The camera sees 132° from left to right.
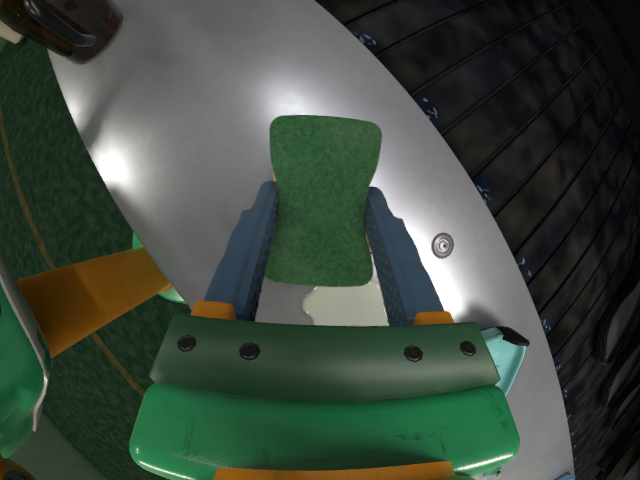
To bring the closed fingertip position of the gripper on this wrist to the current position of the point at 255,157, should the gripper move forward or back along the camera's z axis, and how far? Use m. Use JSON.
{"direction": "forward", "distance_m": 0.029}

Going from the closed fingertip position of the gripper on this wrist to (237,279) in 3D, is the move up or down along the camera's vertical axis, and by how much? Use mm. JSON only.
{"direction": "down", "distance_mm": 40}

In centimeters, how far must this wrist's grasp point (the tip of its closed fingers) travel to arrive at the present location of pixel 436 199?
9.8

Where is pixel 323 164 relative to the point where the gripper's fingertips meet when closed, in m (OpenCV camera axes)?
(0.001, -0.014, -0.019)

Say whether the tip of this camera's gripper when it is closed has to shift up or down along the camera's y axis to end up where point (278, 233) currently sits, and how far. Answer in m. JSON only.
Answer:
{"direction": "down", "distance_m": 0.023}

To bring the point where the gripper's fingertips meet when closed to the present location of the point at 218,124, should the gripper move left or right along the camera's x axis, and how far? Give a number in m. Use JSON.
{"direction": "left", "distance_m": 0.079}

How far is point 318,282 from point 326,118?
0.304 feet

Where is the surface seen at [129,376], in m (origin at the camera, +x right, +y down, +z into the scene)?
(-0.918, 0.657, 1.001)

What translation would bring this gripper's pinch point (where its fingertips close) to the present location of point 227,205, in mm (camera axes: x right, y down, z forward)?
(-70, 1, 32)

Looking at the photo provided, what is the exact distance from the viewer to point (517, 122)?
22.4 cm

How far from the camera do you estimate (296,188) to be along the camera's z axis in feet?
0.483

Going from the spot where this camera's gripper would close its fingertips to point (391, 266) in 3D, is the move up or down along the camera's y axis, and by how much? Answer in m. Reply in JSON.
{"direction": "down", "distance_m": 0.037}

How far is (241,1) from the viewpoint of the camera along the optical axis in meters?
0.177

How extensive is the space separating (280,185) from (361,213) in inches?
1.82

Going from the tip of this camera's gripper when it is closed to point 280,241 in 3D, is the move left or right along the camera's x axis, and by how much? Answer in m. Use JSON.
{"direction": "left", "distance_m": 0.022}

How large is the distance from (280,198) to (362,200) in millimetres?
44

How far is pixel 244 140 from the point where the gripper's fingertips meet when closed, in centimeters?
7.9

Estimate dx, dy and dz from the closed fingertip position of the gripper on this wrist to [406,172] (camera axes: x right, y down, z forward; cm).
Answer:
(6.5, -2.5, 3.4)

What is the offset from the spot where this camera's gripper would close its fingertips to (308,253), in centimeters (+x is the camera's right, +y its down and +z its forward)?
(-0.7, 3.4, -1.3)

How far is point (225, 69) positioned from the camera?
0.185 m
